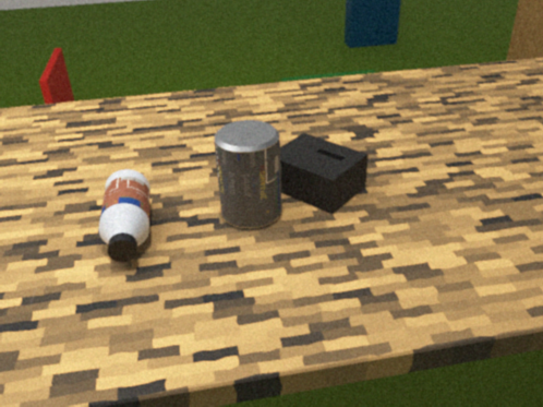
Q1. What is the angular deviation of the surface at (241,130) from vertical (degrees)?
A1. 90

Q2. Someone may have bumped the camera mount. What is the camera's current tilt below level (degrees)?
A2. 34

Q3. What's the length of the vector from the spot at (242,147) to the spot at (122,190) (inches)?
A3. 6.0

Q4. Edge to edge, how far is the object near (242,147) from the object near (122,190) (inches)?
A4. 3.3

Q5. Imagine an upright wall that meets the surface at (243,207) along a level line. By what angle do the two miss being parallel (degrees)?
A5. 0

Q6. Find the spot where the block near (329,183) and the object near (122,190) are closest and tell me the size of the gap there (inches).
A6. 5.9

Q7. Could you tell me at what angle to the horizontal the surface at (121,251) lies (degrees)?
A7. 90

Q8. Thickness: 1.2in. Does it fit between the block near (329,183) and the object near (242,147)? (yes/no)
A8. no

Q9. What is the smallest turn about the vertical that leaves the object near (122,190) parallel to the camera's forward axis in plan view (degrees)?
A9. 8

